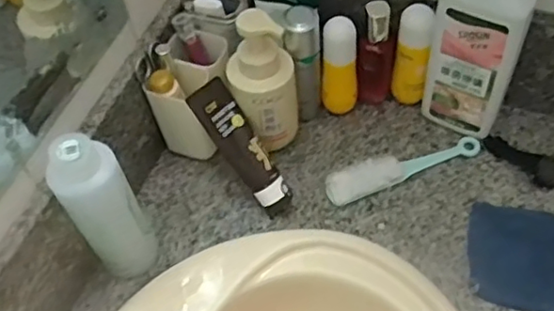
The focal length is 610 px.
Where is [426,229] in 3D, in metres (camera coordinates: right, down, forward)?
(0.177, 0.088, 0.709)

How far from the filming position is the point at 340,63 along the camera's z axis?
746mm

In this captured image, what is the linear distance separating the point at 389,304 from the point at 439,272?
7.3cm

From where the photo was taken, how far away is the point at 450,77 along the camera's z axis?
0.72 metres

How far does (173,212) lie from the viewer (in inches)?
29.80

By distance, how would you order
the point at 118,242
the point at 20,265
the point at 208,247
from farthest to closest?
1. the point at 208,247
2. the point at 118,242
3. the point at 20,265

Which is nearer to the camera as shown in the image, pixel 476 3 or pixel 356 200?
pixel 476 3

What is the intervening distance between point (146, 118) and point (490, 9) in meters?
0.41

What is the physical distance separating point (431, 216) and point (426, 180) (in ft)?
0.17

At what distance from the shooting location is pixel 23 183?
591 millimetres

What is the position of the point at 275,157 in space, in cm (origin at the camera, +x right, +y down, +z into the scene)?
(-0.1, 0.2, 79.1)

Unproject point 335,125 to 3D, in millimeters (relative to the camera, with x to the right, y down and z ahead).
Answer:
(78, -40, 802)

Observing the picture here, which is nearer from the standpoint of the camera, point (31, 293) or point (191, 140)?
point (31, 293)

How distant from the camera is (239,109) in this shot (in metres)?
0.71

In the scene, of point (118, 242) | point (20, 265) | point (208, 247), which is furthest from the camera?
point (208, 247)

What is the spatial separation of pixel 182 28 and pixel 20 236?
11.68 inches

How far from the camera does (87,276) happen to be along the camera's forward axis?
0.69 meters

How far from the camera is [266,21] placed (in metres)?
0.65

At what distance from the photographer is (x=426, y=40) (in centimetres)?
70.9

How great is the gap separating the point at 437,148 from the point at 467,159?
4.1 centimetres

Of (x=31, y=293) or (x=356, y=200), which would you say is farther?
(x=356, y=200)

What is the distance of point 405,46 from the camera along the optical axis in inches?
28.95

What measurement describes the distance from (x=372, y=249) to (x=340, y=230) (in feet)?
0.17
